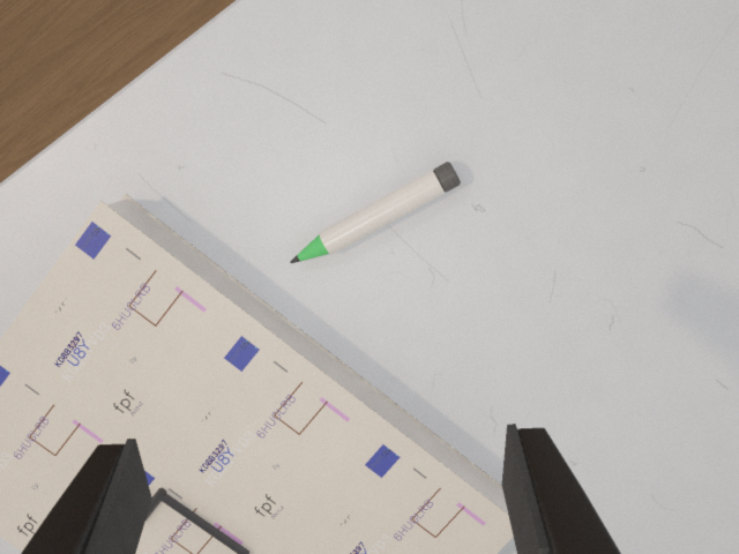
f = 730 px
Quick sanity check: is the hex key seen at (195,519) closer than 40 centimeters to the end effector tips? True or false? True
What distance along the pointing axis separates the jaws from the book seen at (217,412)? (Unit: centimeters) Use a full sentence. Depth-wise, along the approach, the book seen at (217,412) lies in front of the fingers by 16.2 centimeters.
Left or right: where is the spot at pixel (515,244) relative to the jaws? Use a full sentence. Relative to the end effector, the spot at pixel (515,244) falls on the right.
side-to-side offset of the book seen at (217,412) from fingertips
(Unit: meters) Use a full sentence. To line the gripper up with the book seen at (217,412), it needs to move 0.060 meters left.
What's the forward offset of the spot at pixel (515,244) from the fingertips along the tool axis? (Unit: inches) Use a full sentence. Along the gripper's pointing direction, the spot at pixel (515,244) lies ahead of the fingertips by 8.3 inches.
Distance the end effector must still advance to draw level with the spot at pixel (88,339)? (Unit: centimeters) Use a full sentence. The remaining forward travel before the fingers are even with the spot at pixel (88,339) is 17.6 centimeters.
